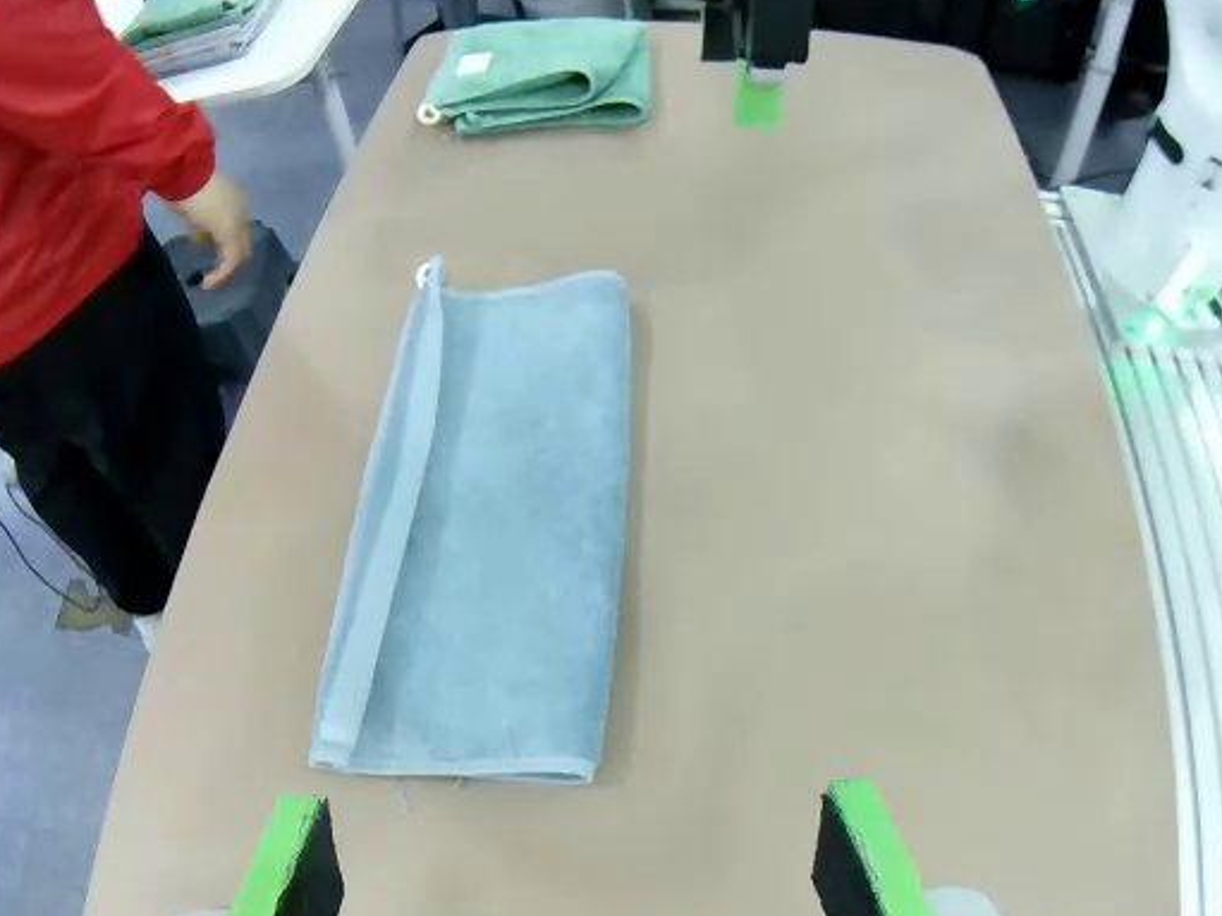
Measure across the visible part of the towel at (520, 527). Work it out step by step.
Real span ~ 16.1 cm
Endpoints: (357, 508), (623, 539)
Apparent span = sqrt((623 - 357)**2 + (539 - 508)**2) = 268 px
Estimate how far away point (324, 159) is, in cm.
216.4
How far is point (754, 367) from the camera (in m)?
0.544
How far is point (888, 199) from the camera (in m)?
0.616
